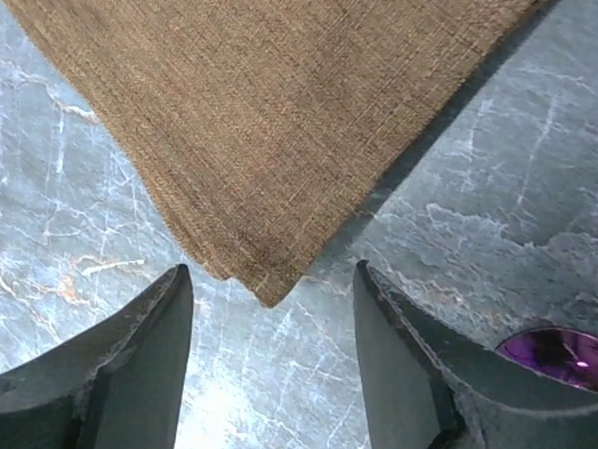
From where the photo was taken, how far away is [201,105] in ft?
0.58

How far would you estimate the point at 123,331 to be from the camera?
9.9 cm

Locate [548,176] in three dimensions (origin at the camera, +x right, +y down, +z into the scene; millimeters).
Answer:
(59, -11, 139)

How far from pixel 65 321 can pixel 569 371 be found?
0.609 feet

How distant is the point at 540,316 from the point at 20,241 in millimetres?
200

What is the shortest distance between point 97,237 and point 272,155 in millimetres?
88

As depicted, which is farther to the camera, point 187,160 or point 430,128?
point 187,160

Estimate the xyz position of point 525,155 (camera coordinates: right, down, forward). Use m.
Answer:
(0.054, -0.017, 0.140)

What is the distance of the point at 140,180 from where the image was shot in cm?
20.0

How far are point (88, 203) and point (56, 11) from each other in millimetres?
70

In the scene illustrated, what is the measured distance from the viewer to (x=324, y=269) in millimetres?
172

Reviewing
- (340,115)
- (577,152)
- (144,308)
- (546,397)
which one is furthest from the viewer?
(340,115)

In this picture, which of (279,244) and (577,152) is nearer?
(577,152)

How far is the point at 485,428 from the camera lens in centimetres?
5.7

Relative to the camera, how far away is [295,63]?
0.16 metres

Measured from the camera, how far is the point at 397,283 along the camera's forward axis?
16.1cm

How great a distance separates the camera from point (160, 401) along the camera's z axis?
0.11 m

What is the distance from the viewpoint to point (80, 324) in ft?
0.75

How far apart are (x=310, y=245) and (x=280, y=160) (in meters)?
0.03

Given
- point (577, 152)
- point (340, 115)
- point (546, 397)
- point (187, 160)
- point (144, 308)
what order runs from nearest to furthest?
point (546, 397) < point (144, 308) < point (577, 152) < point (340, 115) < point (187, 160)

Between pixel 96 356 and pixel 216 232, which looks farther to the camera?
pixel 216 232

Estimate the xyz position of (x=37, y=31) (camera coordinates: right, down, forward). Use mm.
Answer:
(-95, -70, 203)

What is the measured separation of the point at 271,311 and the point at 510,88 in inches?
3.76
